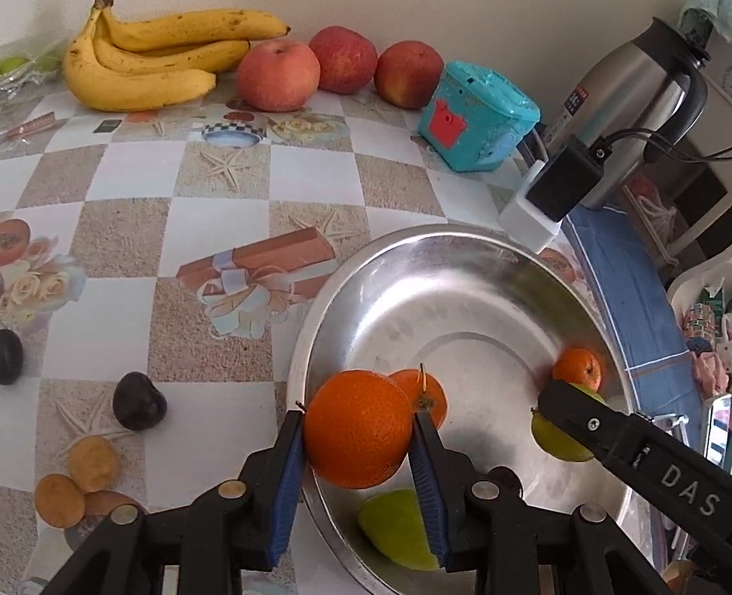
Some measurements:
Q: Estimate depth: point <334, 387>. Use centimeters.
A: I'd say 11.2 centimeters.
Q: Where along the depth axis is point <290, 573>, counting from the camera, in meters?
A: About 0.130 meters from the camera.
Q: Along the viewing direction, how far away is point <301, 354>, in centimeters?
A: 15.5 centimeters.
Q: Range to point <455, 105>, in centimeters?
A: Somewhere near 28.0 centimeters.
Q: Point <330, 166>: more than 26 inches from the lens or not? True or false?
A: false
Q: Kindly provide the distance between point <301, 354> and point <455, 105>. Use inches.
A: Roughly 9.9 inches in a straight line.
